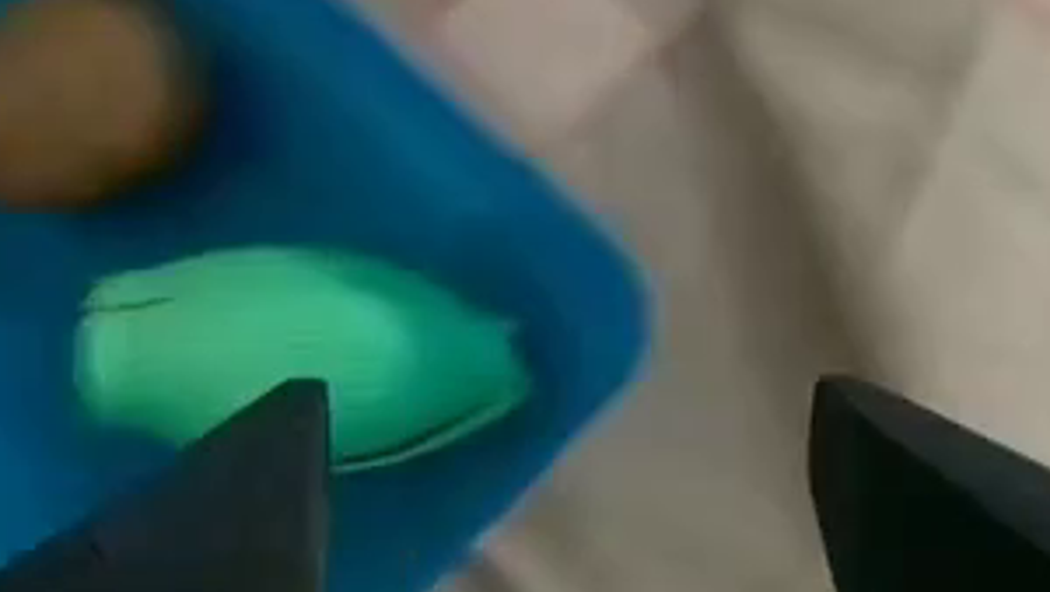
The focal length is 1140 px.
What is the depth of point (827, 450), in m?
0.100
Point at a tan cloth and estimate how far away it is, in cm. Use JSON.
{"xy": [981, 232], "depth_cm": 24.5}
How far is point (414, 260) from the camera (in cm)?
27.3
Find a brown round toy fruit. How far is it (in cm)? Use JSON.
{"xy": [71, 89], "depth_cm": 24.4}
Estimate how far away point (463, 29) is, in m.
0.282
